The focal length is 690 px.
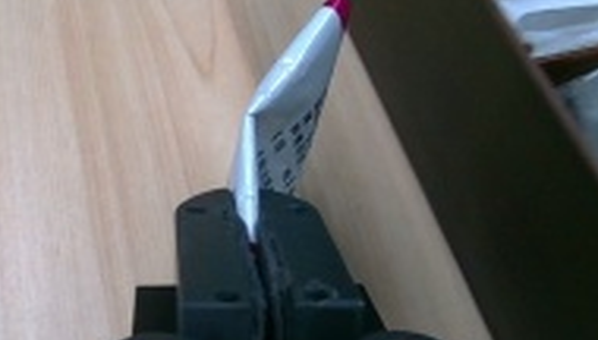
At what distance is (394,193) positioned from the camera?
0.194m

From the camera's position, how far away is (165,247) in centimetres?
17.7

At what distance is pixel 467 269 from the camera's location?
180 mm

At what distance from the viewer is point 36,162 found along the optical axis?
186mm

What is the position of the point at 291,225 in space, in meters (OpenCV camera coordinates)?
(-0.001, 0.008, 0.098)

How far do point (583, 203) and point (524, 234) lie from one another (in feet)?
0.071

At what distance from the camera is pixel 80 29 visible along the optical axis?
0.704 ft

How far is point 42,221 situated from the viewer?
0.580 feet

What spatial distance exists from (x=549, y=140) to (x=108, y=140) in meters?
0.115

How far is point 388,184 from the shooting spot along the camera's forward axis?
196mm

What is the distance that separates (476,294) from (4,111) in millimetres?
141

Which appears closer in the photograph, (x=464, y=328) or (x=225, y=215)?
(x=225, y=215)

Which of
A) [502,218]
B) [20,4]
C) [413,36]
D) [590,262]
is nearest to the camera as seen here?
[590,262]

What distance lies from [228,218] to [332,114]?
10.8 centimetres

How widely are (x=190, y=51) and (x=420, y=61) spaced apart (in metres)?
0.073

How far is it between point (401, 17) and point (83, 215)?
0.099m

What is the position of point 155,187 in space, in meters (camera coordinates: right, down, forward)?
(-0.040, 0.005, 0.187)

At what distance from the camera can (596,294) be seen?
134mm

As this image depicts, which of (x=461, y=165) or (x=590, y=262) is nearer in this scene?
(x=590, y=262)

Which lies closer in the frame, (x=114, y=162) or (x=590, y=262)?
(x=590, y=262)

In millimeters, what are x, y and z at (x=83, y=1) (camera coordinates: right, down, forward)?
(-72, -56, 221)

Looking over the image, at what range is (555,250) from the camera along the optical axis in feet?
0.472

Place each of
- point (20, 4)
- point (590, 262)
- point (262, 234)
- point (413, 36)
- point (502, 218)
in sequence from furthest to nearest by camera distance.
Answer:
1. point (20, 4)
2. point (413, 36)
3. point (502, 218)
4. point (590, 262)
5. point (262, 234)
